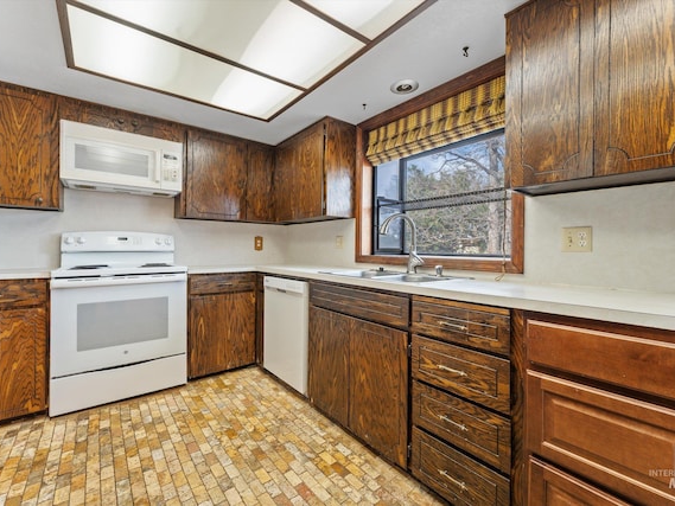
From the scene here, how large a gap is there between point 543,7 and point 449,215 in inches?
45.0

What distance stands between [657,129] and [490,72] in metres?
0.96

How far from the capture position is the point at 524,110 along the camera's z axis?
133 cm

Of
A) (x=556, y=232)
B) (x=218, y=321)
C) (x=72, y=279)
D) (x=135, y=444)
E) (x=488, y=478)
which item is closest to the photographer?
(x=488, y=478)

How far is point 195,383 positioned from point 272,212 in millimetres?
1687

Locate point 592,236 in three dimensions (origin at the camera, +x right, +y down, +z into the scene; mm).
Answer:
(1129, -74, 1389)

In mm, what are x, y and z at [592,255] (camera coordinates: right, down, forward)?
(1131, 10, 1391)

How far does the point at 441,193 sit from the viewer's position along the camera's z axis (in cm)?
220

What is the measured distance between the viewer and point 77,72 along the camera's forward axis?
6.31 ft

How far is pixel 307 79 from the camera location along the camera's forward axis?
1.94m

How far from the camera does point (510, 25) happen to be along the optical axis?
54.0 inches

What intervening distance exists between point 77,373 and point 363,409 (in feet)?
6.22

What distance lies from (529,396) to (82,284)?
2.57m

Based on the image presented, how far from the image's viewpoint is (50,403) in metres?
2.05

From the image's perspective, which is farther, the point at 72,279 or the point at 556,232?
the point at 72,279

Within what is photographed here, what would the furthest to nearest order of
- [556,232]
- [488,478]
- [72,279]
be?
[72,279] → [556,232] → [488,478]

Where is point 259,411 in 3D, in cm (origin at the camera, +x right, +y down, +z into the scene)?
(-52, 106, 213)

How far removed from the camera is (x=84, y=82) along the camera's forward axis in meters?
2.04

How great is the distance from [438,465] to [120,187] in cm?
275

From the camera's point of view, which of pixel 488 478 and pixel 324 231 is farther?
pixel 324 231

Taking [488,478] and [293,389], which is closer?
[488,478]

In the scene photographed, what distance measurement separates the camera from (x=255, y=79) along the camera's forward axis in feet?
6.43

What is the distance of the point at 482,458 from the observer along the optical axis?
1.19 m
